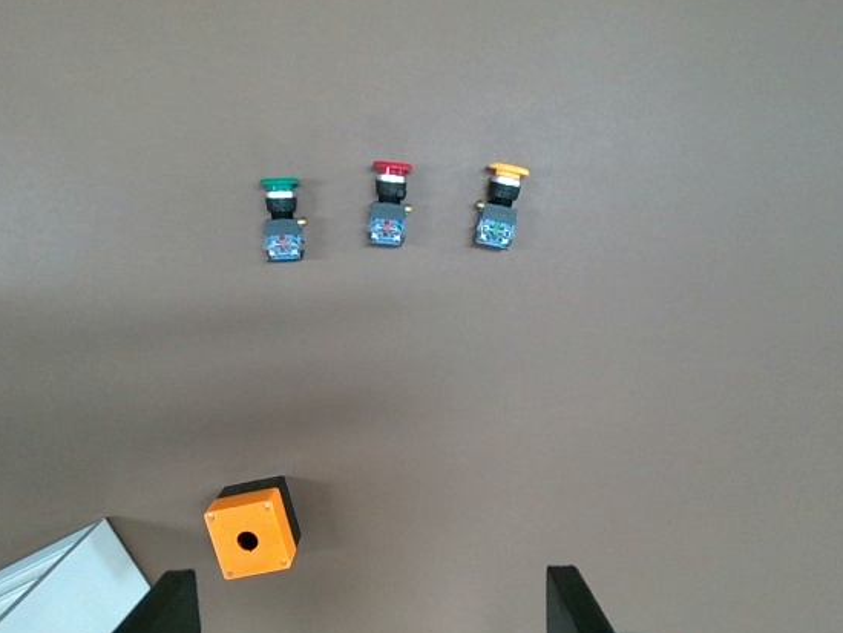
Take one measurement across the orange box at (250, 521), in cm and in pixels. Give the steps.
Real size ~ 9.7 cm
Endpoints: (241, 483), (264, 572)
Size in pixels = sqrt((264 - 241)**2 + (572 - 483)**2) = 92 px
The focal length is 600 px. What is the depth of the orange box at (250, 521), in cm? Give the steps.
Depth = focal length * real size / size in pixels = 600 * 9.7 / 92 = 63.3 cm
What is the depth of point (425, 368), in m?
0.624
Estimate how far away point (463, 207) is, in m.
0.585
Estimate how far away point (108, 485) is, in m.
0.654
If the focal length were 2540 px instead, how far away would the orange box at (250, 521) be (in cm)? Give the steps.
Depth = focal length * real size / size in pixels = 2540 * 9.7 / 92 = 267.8 cm
